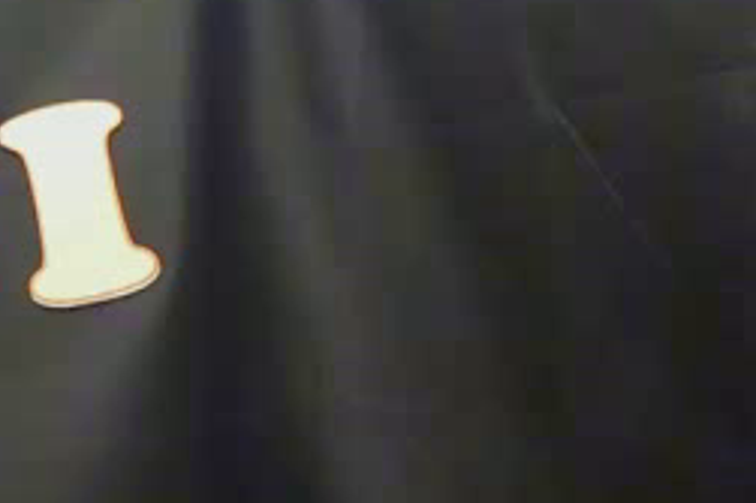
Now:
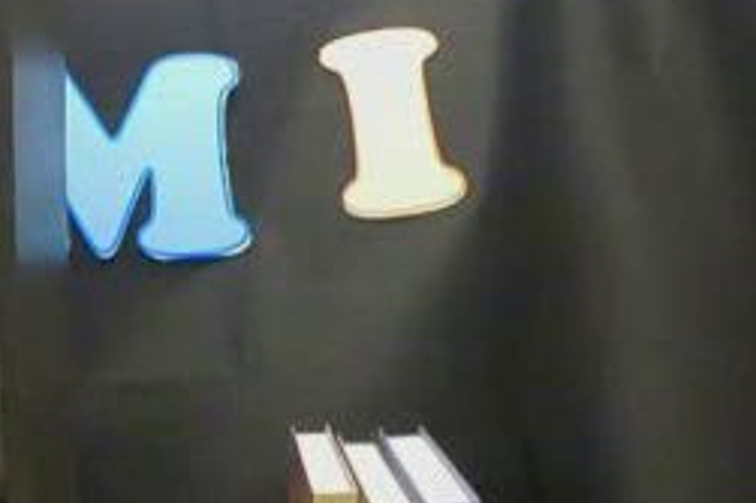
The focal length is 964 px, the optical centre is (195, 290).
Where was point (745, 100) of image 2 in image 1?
[450, 159]
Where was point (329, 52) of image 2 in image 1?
[8, 131]
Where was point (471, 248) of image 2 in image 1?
[168, 330]
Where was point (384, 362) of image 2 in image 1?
[87, 458]
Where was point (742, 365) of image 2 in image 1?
[468, 429]
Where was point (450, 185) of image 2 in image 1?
[142, 266]
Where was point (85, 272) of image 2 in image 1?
out of view
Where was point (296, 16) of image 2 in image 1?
out of view
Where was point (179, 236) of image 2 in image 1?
out of view
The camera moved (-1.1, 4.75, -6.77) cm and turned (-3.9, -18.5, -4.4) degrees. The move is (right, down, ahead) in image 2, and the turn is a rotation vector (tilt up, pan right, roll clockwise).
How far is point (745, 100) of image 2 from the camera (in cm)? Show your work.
Match in image 1: (450, 159)
Lens distortion: too large to triangulate
Estimated depth ≈ 93.4 cm
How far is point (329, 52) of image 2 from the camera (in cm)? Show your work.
Match in image 1: (8, 131)
Lens distortion: too large to triangulate
Estimated depth ≈ 124.0 cm
